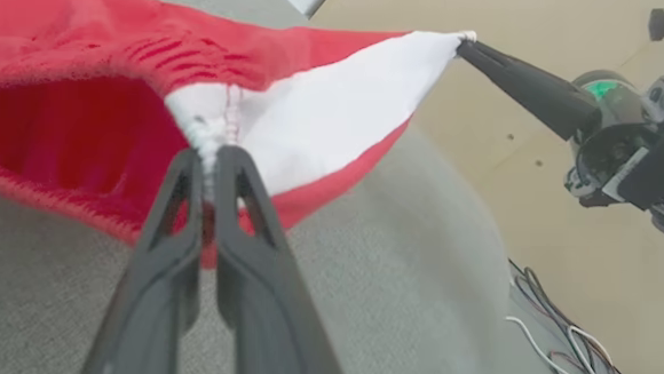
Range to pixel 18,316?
17.5 centimeters
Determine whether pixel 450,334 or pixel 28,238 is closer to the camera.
Pixel 28,238
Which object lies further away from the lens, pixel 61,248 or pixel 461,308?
Pixel 461,308
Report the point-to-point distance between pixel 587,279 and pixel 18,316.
114.7 centimeters
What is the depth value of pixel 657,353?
116.8 centimeters
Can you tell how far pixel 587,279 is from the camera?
116.4 centimeters
